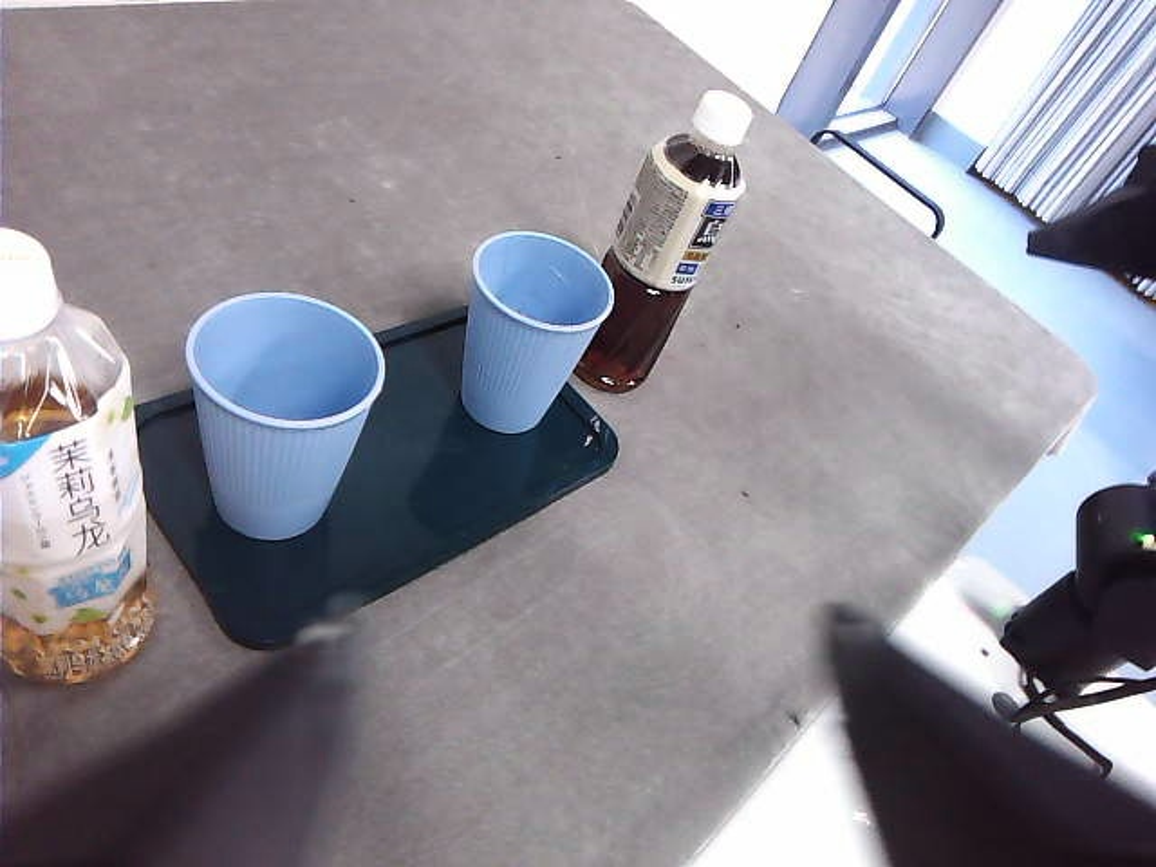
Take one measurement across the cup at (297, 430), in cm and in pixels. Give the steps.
Actual span ≈ 12.0 cm
Endpoints: (272, 293), (315, 522)
Apparent span = √((315 − 272)² + (522 − 293)²) = 233 px
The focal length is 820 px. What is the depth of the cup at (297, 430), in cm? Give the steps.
Distance = focal length × actual span ÷ apparent span = 820 × 12.0 ÷ 233 = 42.2 cm
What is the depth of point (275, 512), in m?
0.409
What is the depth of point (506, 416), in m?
0.521
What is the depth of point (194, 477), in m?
0.440
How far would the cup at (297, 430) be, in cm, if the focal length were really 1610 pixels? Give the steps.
Distance = focal length × actual span ÷ apparent span = 1610 × 12.0 ÷ 233 = 82.9 cm
